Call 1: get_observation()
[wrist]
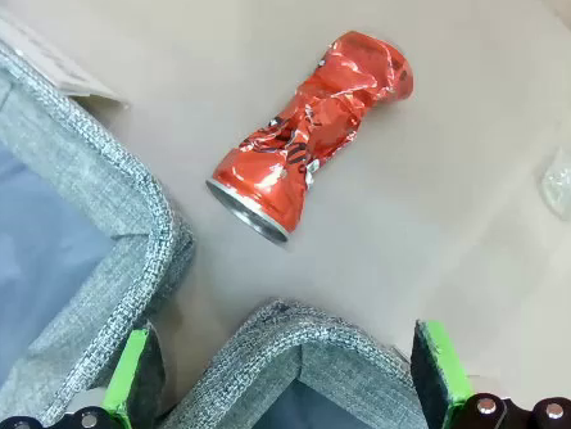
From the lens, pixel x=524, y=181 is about 29.6 centimeters away.
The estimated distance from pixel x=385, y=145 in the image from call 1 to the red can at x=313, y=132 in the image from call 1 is 6.9 centimeters.
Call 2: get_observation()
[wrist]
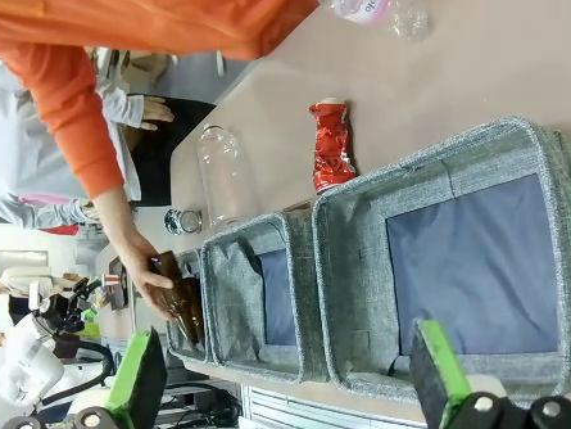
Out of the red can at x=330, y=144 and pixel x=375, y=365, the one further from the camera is the red can at x=330, y=144.
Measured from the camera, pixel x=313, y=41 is 68.9 centimeters away.
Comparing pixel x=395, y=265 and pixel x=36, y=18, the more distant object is pixel x=36, y=18.
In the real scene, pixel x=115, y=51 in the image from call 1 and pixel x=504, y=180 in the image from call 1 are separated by 27.0 centimeters, point to point.
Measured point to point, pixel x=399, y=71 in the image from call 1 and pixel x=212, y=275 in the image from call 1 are 15.0 centimeters apart.
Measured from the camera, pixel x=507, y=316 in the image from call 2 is 39.1 centimeters away.
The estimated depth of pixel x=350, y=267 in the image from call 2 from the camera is 54.9 centimeters.
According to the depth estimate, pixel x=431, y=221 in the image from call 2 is 47.5 centimeters from the camera.
